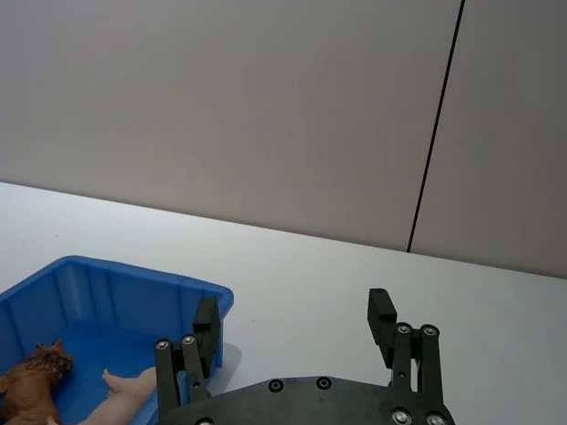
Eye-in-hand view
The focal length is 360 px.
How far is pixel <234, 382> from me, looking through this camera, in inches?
around 12.2 in
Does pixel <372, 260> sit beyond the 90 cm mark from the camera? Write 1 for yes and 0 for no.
0
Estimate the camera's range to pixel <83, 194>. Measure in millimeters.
around 657 mm
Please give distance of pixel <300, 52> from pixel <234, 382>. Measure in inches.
around 16.0 in
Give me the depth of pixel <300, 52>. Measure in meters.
around 0.478 m
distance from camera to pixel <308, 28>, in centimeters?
around 46.6 cm
